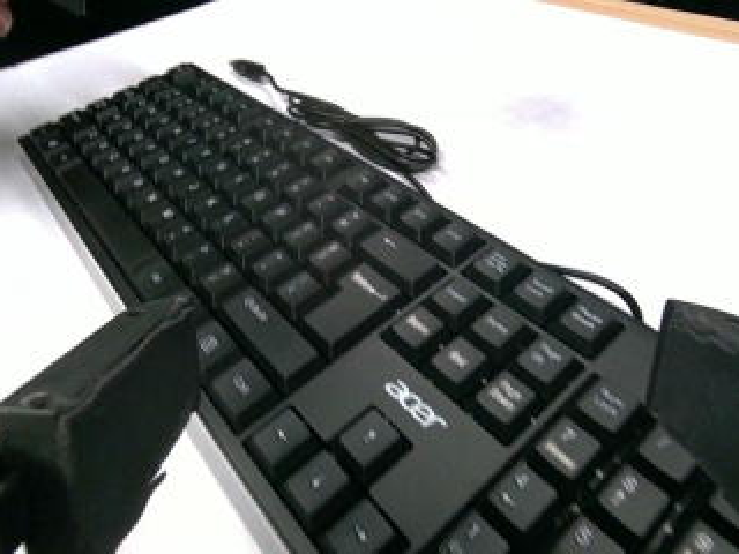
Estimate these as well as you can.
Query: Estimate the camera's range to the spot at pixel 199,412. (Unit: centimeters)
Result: 16.9 centimeters
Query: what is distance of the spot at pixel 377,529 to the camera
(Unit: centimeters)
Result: 13.2 centimeters
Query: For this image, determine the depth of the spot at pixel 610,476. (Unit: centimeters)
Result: 13.3 centimeters
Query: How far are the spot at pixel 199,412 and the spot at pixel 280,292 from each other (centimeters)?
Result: 5.2 centimeters
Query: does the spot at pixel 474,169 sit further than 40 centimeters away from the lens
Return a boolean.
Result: False
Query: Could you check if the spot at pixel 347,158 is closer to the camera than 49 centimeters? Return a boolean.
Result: True
